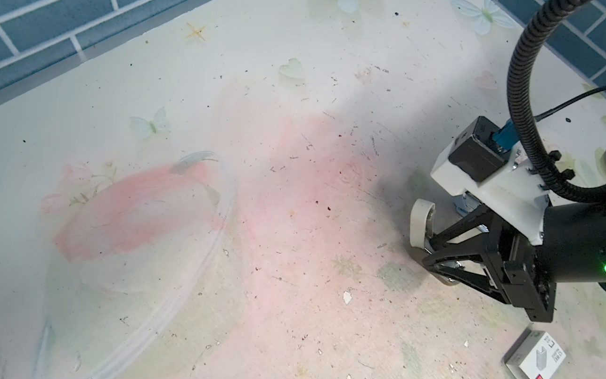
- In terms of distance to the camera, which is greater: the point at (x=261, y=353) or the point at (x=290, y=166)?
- the point at (x=290, y=166)
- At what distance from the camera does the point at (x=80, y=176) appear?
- 33 cm
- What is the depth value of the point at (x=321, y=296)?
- 33 cm
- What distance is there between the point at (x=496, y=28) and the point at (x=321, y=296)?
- 52 cm
